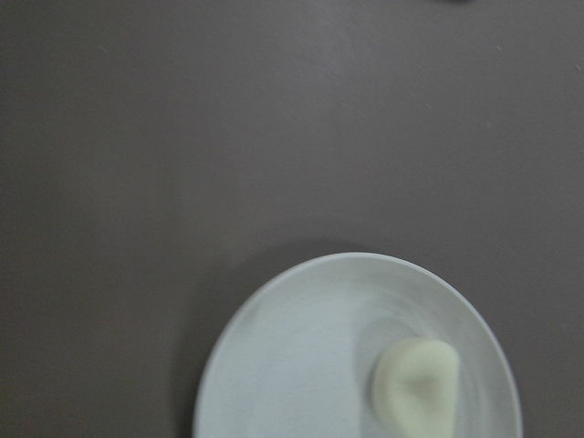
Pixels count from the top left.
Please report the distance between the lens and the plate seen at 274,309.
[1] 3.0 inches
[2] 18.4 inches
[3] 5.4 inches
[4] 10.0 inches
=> 4
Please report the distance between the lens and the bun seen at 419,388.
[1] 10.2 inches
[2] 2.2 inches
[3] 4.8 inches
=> 1
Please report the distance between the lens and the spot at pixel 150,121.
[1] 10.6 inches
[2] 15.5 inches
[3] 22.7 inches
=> 1
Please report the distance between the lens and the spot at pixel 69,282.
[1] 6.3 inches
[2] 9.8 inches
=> 2
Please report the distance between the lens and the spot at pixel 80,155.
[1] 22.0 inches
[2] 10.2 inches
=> 2
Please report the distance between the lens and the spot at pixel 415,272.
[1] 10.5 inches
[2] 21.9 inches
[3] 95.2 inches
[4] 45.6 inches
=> 1
